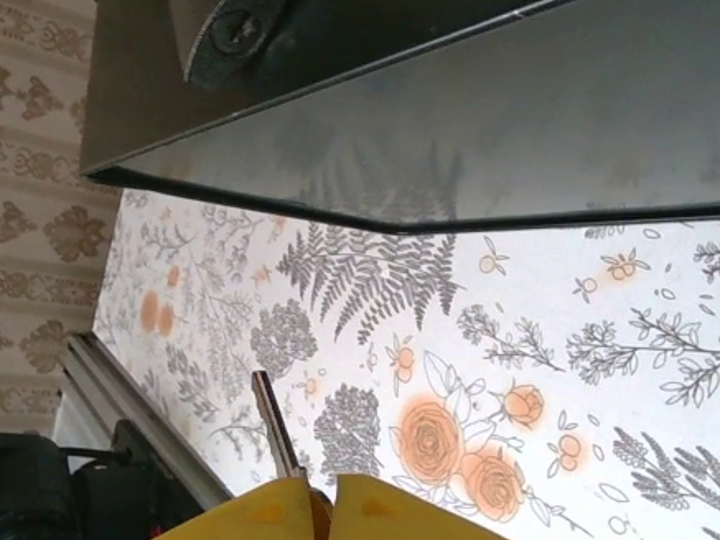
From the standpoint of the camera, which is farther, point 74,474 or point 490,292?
point 74,474

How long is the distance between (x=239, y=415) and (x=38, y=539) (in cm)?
15.9

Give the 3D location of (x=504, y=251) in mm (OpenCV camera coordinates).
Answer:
(65, -9, 298)

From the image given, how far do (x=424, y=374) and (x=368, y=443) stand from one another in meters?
0.055

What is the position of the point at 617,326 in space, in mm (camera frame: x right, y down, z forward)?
(98, 22, 254)

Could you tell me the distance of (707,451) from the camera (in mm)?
224

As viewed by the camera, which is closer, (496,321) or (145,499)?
(496,321)

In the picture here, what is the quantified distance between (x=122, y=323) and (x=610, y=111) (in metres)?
0.595

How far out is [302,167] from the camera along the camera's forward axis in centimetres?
19.4

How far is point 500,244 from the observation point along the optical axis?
300 mm

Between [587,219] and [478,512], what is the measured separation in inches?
5.33

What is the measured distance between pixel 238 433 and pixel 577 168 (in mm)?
336

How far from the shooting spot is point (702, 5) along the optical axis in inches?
3.34

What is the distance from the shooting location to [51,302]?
74.2cm

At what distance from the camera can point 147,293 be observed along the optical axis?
0.601 m

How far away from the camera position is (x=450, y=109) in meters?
0.132

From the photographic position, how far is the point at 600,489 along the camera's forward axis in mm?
250

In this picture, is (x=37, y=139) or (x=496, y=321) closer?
(x=496, y=321)

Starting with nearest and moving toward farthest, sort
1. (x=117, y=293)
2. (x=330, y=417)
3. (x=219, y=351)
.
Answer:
(x=330, y=417), (x=219, y=351), (x=117, y=293)

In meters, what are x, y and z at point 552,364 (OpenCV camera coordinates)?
(0.079, 0.039, 0.272)

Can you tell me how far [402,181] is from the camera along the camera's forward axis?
21.2 centimetres

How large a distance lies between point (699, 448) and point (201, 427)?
357 mm

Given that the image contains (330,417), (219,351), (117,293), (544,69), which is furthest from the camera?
(117,293)
